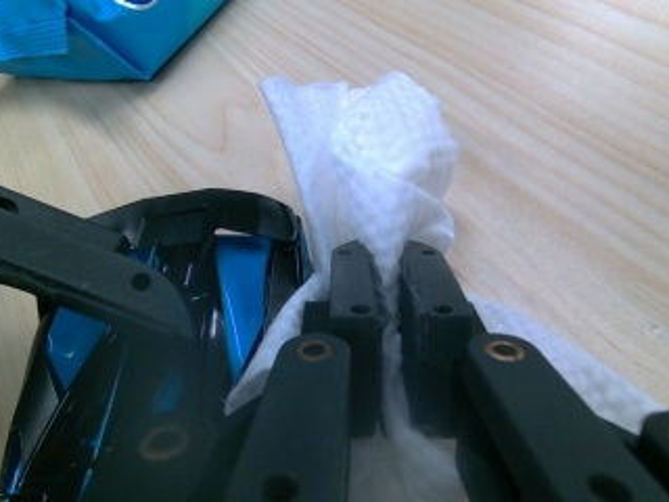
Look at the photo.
Q: I want to know how far point (x=5, y=268) is from the camera. I need it in centimeters. Digits only.
A: 7.1
Q: How far does point (x=178, y=275) lie from the point of view of this shot (centimeters)? Digits only.
A: 9.7
Q: Which one is farther, camera-wise: point (x=563, y=287) or point (x=571, y=67)?
A: point (x=571, y=67)
Q: Estimate how far from the lens point (x=486, y=220) is. I need it in centimeters. Digits only.
A: 12.2
Q: Find the real distance, not the image one, between point (x=5, y=268) and point (x=486, y=220). I need it in centimeters. Digits only.
A: 10.6
Q: between point (x=494, y=124) and point (x=642, y=341) which is further from camera
A: point (x=494, y=124)
